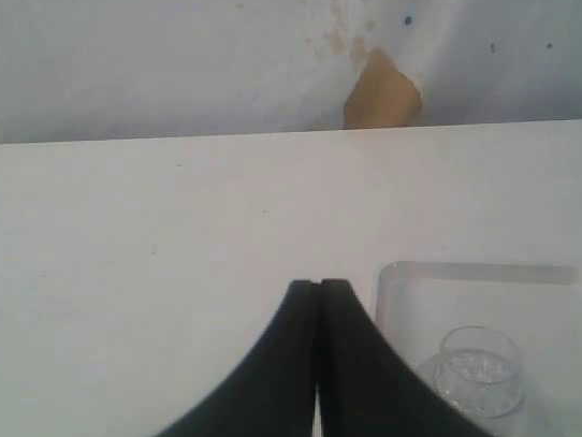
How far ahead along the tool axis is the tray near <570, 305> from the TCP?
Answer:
Around 23.0 centimeters
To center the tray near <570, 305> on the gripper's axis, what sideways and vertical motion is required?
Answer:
Right 18.8 centimeters, down 15.9 centimeters
